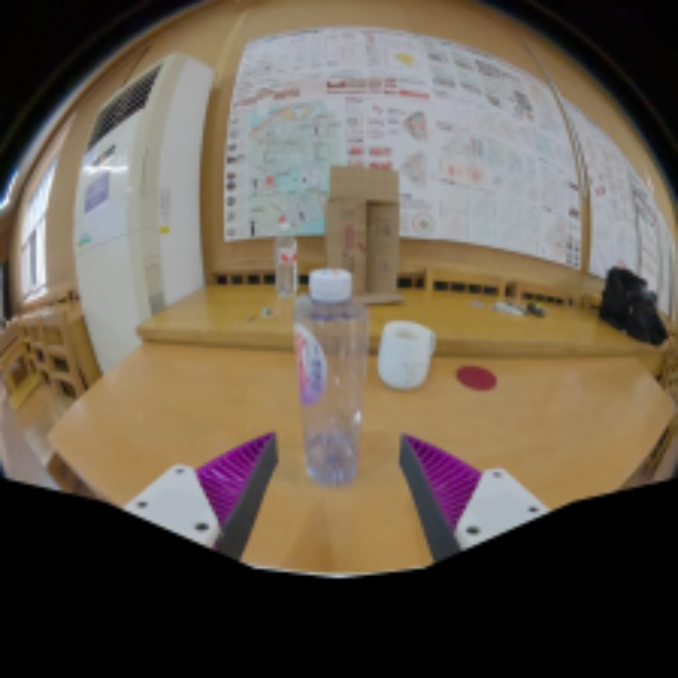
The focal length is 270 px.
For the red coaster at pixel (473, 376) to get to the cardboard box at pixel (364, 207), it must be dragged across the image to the left.
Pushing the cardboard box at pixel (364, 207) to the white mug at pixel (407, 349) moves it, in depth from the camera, closer
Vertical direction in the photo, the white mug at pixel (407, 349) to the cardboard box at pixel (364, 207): up.
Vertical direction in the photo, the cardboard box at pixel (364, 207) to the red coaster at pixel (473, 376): down.
